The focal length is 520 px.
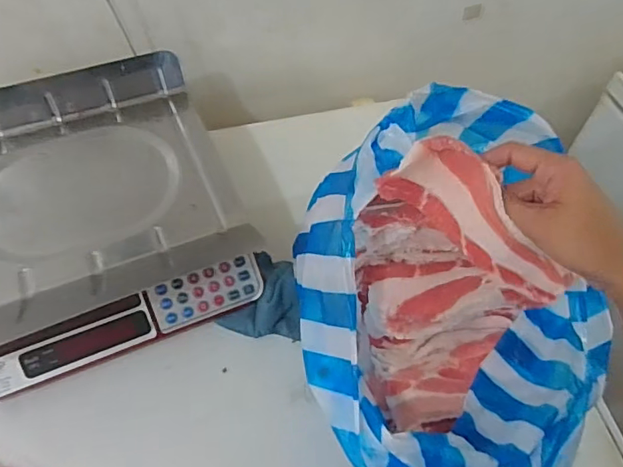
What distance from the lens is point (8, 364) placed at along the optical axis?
0.57 m

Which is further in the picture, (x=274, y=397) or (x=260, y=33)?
(x=260, y=33)

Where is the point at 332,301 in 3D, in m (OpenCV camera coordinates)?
(0.019, 0.064, 0.484)

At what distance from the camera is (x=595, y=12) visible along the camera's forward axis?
93.0 centimetres

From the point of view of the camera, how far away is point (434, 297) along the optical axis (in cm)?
50.9

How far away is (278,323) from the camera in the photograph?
0.65 meters

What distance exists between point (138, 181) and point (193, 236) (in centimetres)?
11.2

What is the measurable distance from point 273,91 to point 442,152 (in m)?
0.53

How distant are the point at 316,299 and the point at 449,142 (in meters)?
0.20

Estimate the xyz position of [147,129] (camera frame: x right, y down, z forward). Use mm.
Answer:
(-215, -137, 694)

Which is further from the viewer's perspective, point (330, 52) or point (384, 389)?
point (330, 52)

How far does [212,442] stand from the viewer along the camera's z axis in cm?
59.5

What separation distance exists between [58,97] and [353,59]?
18.06 inches

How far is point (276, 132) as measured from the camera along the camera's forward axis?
0.85 m

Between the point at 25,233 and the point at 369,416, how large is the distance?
437 millimetres

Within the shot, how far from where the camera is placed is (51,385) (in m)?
0.60

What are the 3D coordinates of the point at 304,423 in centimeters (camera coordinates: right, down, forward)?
(-0.8, 22.2, 60.6)

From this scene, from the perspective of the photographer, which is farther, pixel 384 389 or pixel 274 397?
pixel 274 397

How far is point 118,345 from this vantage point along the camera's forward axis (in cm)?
61.4

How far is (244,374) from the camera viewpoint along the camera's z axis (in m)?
0.63

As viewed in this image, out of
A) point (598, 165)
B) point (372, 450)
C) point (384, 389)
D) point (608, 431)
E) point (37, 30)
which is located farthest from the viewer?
point (598, 165)

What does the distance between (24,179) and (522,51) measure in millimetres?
843

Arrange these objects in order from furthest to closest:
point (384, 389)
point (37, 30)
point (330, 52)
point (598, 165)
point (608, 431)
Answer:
point (598, 165)
point (330, 52)
point (37, 30)
point (608, 431)
point (384, 389)
